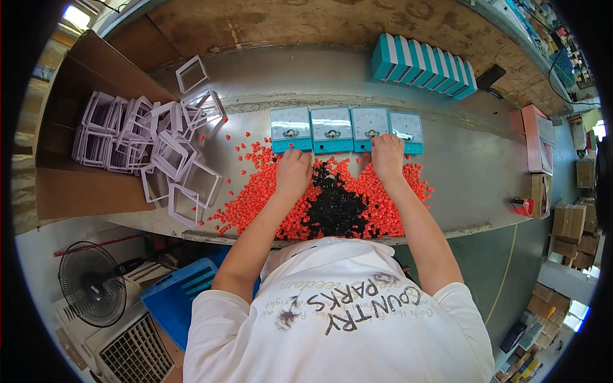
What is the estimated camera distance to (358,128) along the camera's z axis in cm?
46.6

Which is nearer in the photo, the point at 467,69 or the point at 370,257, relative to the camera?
the point at 370,257

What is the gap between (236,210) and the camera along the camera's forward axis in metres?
0.500

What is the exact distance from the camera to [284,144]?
471mm

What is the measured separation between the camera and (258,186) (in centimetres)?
49.6

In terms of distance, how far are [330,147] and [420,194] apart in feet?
0.953

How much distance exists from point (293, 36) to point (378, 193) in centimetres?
52.3

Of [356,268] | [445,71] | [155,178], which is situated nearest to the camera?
[356,268]

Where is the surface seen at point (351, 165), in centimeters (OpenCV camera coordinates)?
(10.3, -5.2, 50.2)

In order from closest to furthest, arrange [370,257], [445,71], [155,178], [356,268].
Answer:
[356,268]
[370,257]
[445,71]
[155,178]

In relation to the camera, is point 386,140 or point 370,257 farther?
point 386,140

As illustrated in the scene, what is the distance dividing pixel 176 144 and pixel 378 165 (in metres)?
0.525

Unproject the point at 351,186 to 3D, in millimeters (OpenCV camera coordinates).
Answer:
(102, 2, 496)

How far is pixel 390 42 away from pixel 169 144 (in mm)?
673

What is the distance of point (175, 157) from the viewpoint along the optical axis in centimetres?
54.8

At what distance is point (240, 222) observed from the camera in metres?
0.498

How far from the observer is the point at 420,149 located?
0.474 meters

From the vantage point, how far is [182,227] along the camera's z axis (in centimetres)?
51.5

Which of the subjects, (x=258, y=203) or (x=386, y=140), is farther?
(x=258, y=203)

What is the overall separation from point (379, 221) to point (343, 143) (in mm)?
223

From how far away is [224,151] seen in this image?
50.8 cm

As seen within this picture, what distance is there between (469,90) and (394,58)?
0.299 m

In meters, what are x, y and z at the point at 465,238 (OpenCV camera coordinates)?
(1.273, 0.437, 1.203)
